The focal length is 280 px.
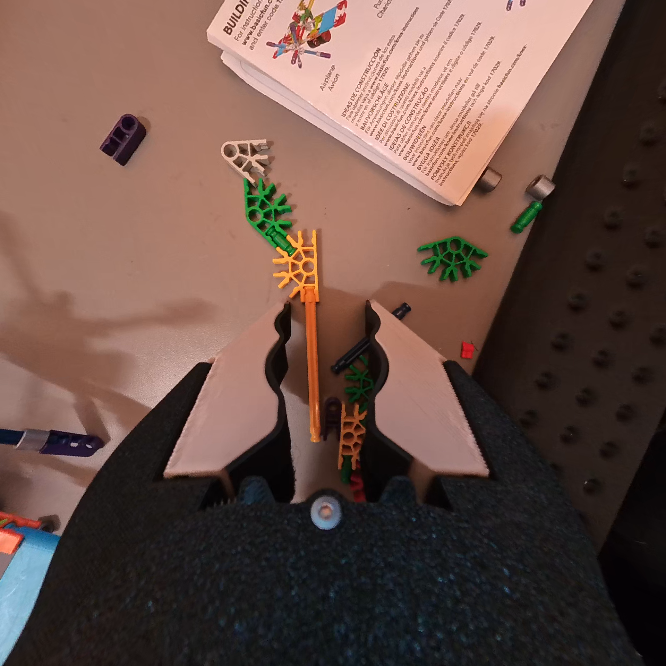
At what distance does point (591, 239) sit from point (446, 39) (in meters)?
0.119

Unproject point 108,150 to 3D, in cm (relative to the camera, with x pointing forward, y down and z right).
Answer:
(14.1, -9.2, -11.4)

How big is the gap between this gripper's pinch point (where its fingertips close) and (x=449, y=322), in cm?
6.8

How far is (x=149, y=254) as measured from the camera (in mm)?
150

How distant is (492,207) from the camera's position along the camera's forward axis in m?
0.155

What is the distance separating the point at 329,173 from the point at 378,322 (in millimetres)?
91

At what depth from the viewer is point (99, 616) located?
0.040 m

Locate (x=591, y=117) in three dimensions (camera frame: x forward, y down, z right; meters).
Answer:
(0.145, -0.112, 0.134)

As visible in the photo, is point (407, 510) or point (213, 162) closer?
point (407, 510)

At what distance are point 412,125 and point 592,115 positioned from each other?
0.096 m

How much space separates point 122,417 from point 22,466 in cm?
6.2

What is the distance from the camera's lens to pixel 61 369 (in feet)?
0.501

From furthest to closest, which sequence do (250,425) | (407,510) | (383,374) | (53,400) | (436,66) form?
(53,400) → (436,66) → (383,374) → (250,425) → (407,510)

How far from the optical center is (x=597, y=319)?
143 millimetres

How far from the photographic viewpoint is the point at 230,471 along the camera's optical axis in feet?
0.203

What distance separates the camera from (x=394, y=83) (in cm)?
13.5

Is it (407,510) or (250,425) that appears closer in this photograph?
(407,510)

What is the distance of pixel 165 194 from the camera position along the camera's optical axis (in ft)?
0.485

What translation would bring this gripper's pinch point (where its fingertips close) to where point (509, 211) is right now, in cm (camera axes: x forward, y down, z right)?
(0.4, -5.2, 9.9)

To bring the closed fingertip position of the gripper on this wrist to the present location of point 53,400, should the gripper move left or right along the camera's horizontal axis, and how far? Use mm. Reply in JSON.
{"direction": "left", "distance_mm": 154}

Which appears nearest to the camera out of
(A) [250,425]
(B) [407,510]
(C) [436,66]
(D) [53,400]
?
(B) [407,510]

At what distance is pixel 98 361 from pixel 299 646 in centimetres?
17.2

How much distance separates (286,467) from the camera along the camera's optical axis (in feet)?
0.528

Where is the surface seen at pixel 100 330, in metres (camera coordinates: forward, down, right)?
(0.152, -0.001, -0.126)

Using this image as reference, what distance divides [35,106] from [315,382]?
20.1 centimetres

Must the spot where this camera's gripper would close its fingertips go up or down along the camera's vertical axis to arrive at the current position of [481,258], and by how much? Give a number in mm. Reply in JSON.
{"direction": "up", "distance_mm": 26}

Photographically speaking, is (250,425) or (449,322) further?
(449,322)
